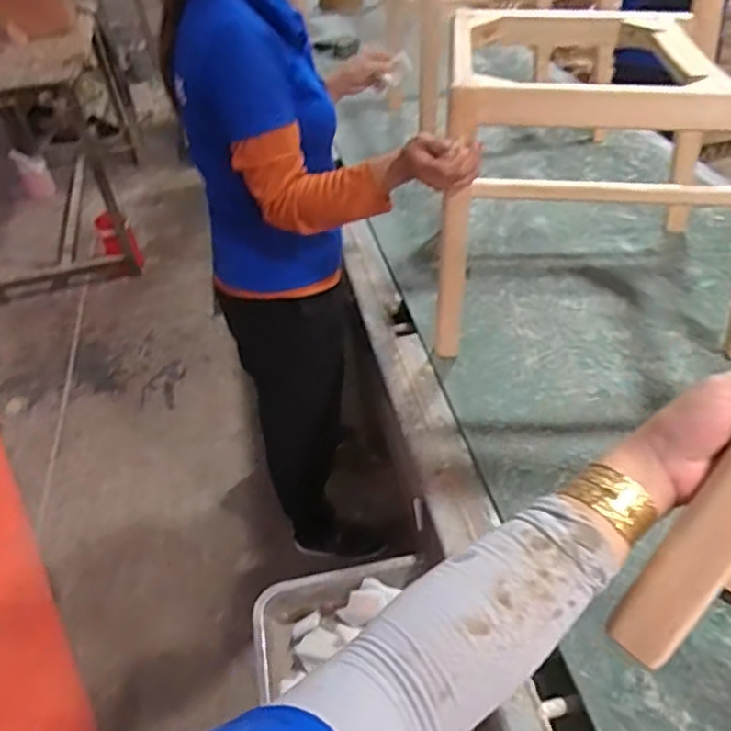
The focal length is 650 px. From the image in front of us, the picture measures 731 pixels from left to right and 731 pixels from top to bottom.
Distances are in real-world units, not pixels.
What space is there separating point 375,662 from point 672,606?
7.14 inches

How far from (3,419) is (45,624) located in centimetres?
93.9

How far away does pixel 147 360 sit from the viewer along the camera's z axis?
2.459 meters

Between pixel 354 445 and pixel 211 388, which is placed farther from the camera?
pixel 211 388

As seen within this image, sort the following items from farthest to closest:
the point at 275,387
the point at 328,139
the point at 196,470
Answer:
the point at 196,470 → the point at 275,387 → the point at 328,139

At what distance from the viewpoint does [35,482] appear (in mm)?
2046

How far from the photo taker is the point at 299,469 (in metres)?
1.466

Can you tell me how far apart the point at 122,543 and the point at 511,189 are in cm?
143.3

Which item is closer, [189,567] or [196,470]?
[189,567]

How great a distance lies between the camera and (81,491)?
79.30 inches

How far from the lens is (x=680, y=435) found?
392 millimetres

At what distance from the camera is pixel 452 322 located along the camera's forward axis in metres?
1.107

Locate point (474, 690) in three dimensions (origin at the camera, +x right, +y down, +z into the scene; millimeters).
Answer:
(58, 174, 343)

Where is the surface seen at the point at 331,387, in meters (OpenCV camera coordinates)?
(-0.068, 0.047, 1.349)

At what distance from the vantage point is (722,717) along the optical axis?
0.640 metres

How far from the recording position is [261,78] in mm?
991

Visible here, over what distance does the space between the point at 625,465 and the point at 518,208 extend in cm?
122.2

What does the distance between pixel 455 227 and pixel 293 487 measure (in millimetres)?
767

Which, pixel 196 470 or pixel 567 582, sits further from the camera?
pixel 196 470

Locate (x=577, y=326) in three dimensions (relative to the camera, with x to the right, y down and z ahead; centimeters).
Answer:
(38.7, -7.1, 117.5)

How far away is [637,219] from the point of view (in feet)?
4.866

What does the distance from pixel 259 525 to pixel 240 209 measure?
94.2 centimetres

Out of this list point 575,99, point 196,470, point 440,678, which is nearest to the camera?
point 440,678
